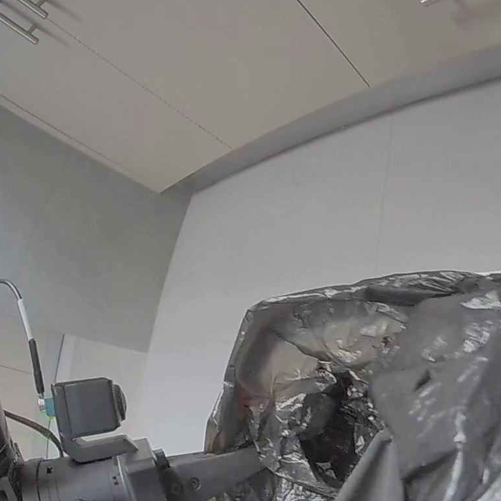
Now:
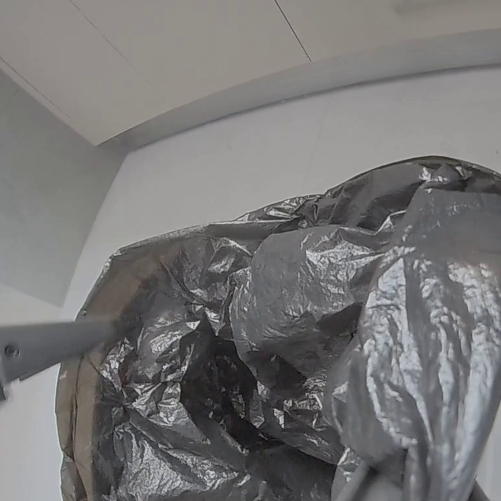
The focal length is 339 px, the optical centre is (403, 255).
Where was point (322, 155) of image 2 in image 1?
[396, 183]
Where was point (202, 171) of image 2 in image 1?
[272, 210]
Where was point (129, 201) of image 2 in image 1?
[202, 244]
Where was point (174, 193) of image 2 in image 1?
[247, 234]
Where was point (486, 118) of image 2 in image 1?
out of view
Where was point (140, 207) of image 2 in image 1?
[214, 250]
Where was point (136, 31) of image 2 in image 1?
[181, 82]
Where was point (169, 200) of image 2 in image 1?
[242, 242]
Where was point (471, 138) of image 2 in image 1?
out of view
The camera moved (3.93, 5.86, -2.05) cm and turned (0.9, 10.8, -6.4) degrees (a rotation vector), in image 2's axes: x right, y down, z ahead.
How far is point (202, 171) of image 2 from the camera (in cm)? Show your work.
In image 1: (272, 210)
Lens distortion: too large to triangulate
Estimated depth: about 68.1 cm
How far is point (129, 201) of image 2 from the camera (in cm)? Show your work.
In image 1: (202, 244)
Lens distortion: too large to triangulate
Estimated depth: about 75.0 cm
